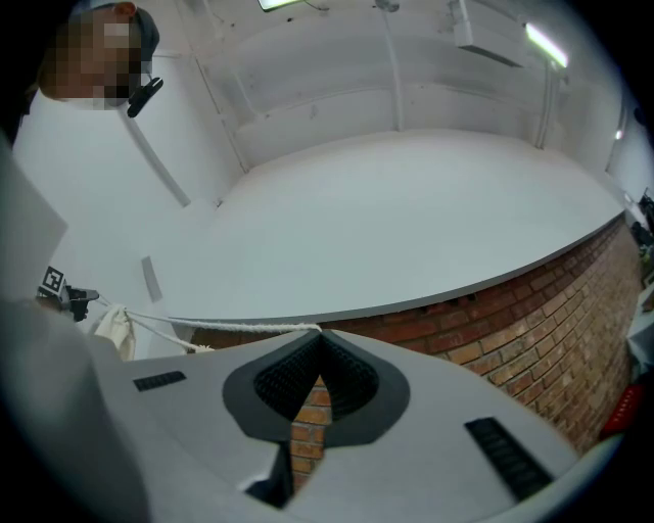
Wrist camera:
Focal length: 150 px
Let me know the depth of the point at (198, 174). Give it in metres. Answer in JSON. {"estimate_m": 0.910}
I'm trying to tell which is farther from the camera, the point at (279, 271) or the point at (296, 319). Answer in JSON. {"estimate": "point at (279, 271)"}
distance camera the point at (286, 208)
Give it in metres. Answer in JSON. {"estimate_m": 0.753}
